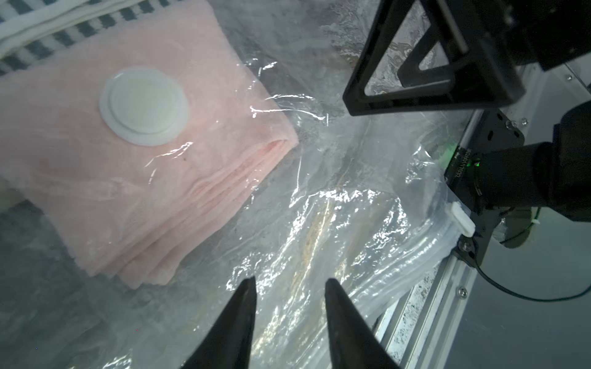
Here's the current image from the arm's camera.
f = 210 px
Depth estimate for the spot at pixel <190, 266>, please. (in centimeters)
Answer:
17.5 cm
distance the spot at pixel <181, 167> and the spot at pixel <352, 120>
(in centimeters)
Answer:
17.8 cm
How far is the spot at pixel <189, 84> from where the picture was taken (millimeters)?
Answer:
166 mm
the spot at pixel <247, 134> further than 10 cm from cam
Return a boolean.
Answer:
true
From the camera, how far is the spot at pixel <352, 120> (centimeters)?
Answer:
23.3 cm
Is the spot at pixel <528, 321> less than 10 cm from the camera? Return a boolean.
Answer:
false
